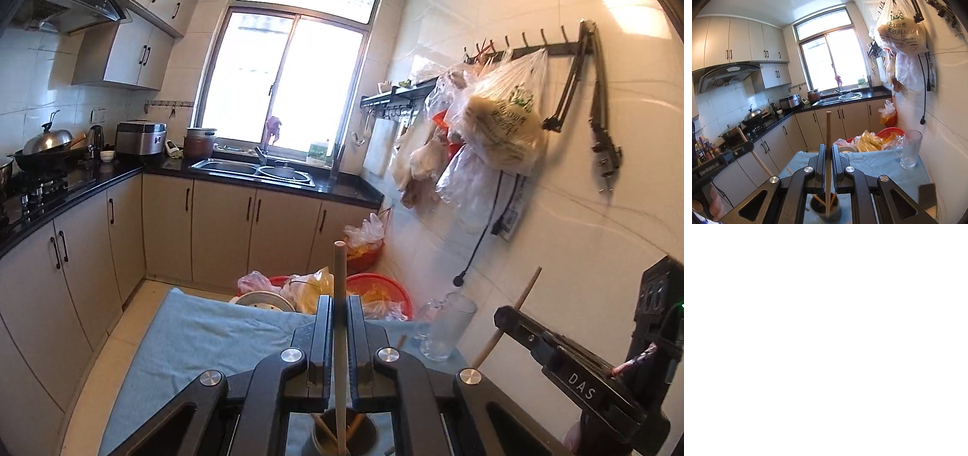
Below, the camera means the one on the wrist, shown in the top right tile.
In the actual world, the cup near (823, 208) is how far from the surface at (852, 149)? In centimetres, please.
Around 68.3 cm.
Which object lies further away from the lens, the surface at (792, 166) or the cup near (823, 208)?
The surface at (792, 166) is more distant.
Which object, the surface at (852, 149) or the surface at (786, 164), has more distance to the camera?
It would be the surface at (786, 164).
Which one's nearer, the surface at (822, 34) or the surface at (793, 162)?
The surface at (793, 162) is the nearer one.
